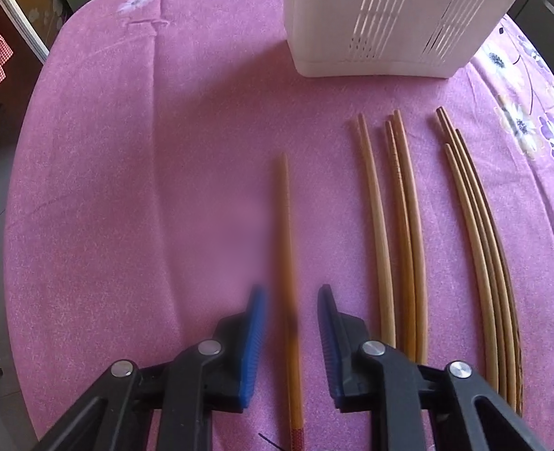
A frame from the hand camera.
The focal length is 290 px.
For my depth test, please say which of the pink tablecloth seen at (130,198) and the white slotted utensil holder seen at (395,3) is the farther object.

The pink tablecloth

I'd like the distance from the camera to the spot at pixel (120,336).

131 mm

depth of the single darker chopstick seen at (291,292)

137 mm

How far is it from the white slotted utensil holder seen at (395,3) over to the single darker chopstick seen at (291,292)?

161 mm

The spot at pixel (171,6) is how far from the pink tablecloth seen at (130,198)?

196 mm

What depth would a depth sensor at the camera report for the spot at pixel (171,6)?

198 mm

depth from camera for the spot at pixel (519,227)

147 mm

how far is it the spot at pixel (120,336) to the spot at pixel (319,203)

131 mm

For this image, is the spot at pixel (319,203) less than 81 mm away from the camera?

No

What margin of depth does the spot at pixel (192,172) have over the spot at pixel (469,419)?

110 mm

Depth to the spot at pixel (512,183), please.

156 mm

